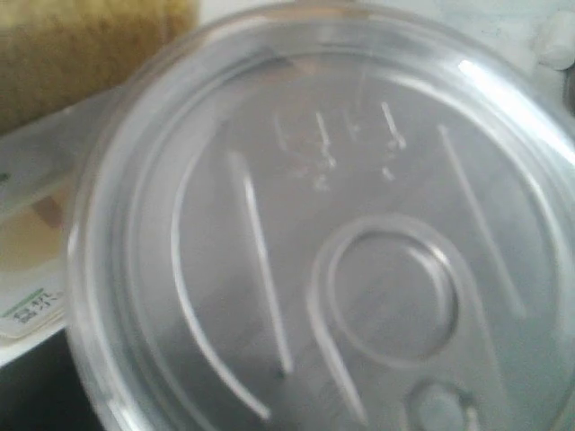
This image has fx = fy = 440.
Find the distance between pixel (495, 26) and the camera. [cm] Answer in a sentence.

The range from the camera to pixel (495, 26) is 24.9 cm.

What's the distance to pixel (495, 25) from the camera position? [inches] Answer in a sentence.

The estimated depth of pixel (495, 25) from the camera is 9.8 in.

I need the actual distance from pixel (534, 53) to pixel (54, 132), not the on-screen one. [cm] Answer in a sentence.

Between pixel (534, 53) and pixel (54, 132), the distance is 25.1 cm.

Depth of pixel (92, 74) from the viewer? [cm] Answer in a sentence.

Along the camera's viewing axis, pixel (92, 74) is 7.1 cm out.

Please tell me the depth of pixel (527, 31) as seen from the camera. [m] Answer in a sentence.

Seen from the camera, pixel (527, 31) lies at a depth of 0.251 m.

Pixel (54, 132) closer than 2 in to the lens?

no

